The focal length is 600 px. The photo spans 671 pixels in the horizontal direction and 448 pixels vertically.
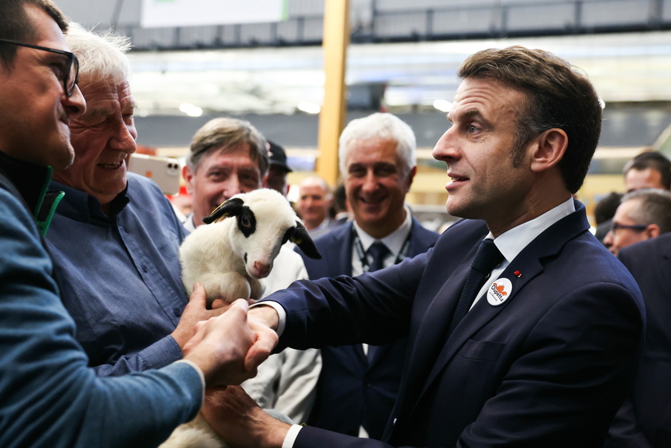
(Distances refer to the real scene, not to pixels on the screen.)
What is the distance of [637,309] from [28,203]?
5.17ft

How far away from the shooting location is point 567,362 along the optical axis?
161cm

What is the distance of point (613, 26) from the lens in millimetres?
6266

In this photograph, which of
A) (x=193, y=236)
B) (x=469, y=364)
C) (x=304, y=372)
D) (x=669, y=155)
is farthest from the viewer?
(x=669, y=155)

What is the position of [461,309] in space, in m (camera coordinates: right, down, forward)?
(0.41, 0.28, 1.95)

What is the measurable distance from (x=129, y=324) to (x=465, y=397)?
0.99 meters

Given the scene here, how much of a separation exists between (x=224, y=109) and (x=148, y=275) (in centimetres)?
550

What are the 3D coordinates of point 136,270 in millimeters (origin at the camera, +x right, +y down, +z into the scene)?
(-627, 148, 1891)

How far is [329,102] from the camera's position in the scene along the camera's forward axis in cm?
595

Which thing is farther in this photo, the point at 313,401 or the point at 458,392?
the point at 313,401

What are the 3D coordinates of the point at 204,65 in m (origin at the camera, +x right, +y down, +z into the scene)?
(-1.52, -1.83, 6.92)

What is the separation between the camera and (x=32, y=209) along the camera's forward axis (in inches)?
52.4

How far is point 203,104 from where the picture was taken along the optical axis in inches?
282

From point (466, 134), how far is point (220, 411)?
1182 millimetres

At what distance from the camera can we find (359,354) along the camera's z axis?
9.52 ft

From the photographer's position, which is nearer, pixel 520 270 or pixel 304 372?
pixel 520 270

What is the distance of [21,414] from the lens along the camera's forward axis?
38.4 inches

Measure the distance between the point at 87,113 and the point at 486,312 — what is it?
137 cm

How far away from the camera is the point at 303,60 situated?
6664 millimetres

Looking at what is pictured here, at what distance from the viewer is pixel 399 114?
263 inches

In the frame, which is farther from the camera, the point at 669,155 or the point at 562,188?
the point at 669,155

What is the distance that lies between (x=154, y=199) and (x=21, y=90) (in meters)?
1.06

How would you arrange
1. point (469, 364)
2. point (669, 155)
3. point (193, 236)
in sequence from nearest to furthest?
point (469, 364)
point (193, 236)
point (669, 155)
